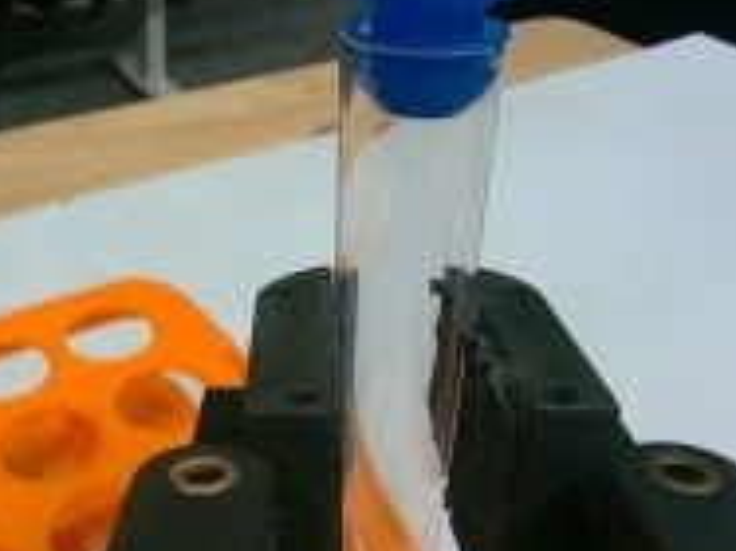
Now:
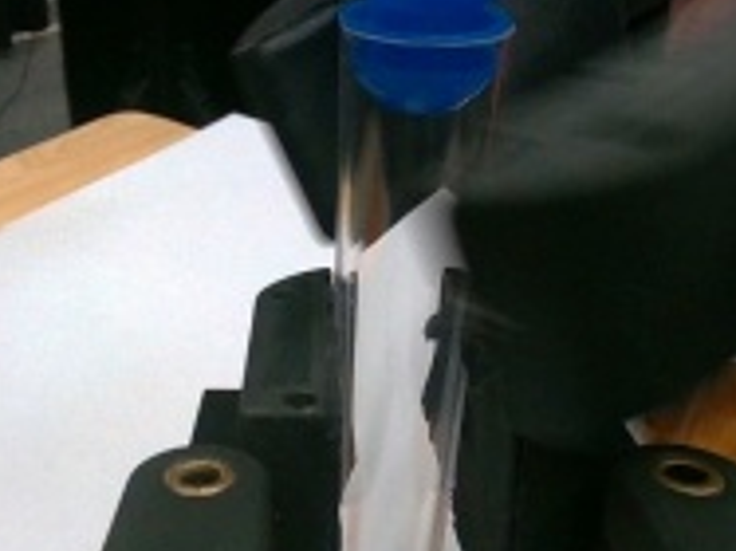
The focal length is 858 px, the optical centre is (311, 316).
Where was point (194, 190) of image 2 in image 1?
[674, 101]
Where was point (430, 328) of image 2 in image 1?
moved
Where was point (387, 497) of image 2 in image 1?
moved
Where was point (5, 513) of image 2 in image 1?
hidden
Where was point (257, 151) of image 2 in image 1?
out of view
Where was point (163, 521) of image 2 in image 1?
on the gripper
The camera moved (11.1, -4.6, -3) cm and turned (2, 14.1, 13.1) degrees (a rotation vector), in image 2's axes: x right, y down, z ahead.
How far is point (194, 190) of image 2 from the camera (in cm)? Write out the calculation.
In image 1: (674, 101)
Lens distortion: small
With the camera's turn undone = (674, 101) rotated by (-2, -14.1, -13.1) degrees = (395, 97)
Disparity in x = 395 − 194 = 201 px
Pixels from centre = 395 − 311 = 84 px
Depth = (focal length × move right − pixels from centre × move ahead) ÷ disparity = (858 × 11.1 − 84 × (-3)) ÷ 201 = (9523.8 − (-252)) ÷ 201 = 9775.8 ÷ 201 = 48.6 cm
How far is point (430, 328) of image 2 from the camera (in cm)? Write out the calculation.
In image 1: it moved, so can't triangulate
Depth by eye ≈ 7.6 cm
